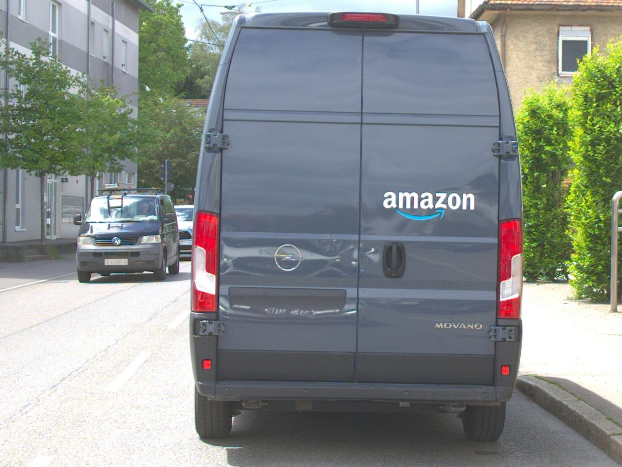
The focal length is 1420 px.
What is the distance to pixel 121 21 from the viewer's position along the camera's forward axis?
2383 inches

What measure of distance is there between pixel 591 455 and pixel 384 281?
1.95 m

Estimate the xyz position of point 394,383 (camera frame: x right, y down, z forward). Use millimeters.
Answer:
(489, 865, 8268)

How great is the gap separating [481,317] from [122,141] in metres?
35.3

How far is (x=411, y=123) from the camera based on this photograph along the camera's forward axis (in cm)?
829

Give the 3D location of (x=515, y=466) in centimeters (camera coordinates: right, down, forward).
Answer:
(126, 143, 877)

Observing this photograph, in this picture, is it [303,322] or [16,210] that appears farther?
[16,210]

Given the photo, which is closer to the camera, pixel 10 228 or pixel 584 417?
pixel 584 417

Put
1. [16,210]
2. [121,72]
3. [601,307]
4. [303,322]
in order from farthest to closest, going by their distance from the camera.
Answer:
1. [121,72]
2. [16,210]
3. [601,307]
4. [303,322]

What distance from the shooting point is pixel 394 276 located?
827 cm

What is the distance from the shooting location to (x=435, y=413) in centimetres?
827

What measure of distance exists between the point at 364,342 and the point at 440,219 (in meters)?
0.83

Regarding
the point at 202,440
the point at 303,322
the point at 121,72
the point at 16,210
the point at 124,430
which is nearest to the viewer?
the point at 303,322

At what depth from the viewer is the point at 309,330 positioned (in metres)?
8.31

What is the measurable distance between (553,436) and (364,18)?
134 inches

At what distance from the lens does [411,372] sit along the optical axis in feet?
27.1

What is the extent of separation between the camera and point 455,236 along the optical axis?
825 cm

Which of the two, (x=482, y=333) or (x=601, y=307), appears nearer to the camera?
(x=482, y=333)

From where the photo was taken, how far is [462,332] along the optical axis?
8220 mm

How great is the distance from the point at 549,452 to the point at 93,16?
48.7 m

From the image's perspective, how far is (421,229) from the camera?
8.25m

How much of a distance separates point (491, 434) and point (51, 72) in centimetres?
3568

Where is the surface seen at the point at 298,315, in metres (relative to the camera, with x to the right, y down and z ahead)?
(-0.08, 0.47, 8.35)
